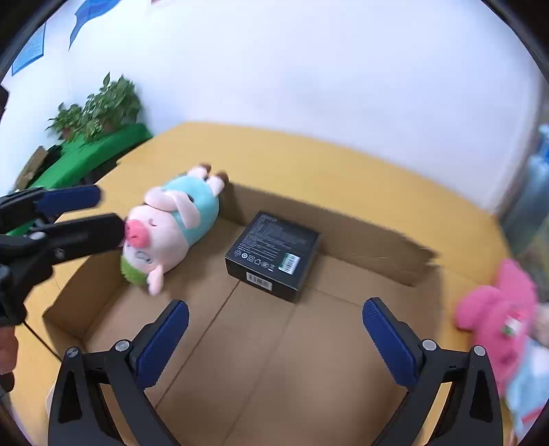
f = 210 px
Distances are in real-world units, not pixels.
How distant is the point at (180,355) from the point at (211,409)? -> 7.3 cm
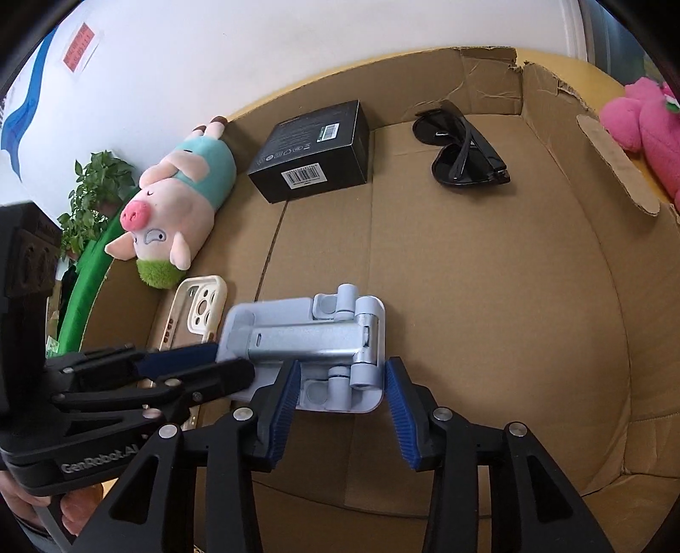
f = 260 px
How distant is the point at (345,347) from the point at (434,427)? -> 5.6 cm
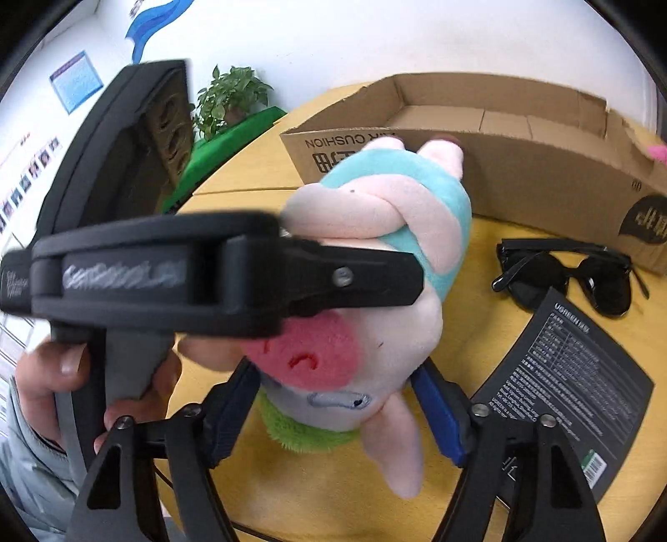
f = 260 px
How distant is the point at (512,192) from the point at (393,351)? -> 14.4 cm
